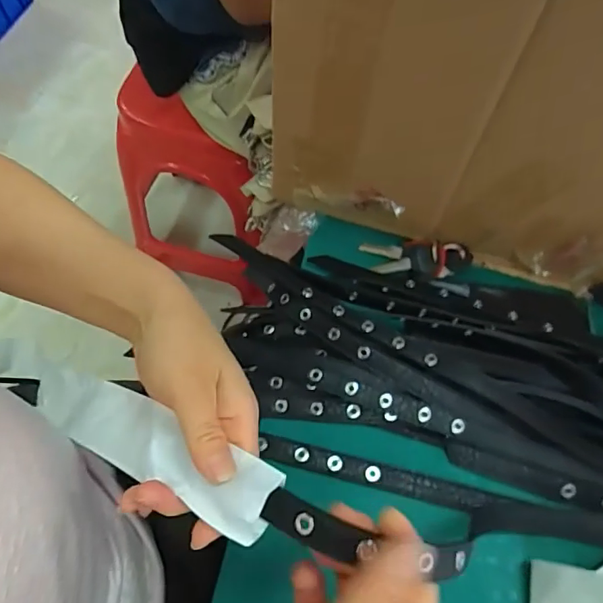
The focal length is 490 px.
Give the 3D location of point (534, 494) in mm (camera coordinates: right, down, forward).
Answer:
(184, 152, 386)

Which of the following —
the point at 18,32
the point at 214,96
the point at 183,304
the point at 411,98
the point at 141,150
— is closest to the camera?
the point at 183,304

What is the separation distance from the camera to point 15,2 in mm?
1484

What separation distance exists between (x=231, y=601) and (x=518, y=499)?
230mm

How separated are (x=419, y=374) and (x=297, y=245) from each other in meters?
0.18

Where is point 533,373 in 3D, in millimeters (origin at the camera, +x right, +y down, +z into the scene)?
(192, 60, 407)

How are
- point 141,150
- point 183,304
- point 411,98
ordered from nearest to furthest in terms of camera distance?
point 183,304
point 411,98
point 141,150

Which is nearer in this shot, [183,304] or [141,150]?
[183,304]

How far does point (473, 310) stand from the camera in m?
0.42

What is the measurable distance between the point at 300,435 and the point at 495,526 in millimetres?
164

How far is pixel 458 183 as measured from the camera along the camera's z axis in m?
0.42

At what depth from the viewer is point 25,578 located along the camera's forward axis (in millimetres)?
215

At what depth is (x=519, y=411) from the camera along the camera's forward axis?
0.40m

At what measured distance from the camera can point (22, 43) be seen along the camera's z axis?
61.50 inches

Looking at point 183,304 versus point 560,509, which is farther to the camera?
point 560,509

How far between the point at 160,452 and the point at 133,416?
47mm

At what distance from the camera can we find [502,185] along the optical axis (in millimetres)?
399

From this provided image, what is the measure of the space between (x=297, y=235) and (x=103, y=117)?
1398 millimetres

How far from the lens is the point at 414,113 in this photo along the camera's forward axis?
377 millimetres

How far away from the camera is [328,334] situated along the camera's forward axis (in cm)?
40.8

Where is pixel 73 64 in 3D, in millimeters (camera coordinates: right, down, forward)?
(-737, -765, 1581)

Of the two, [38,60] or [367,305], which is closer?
[367,305]

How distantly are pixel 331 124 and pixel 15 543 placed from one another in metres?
0.35
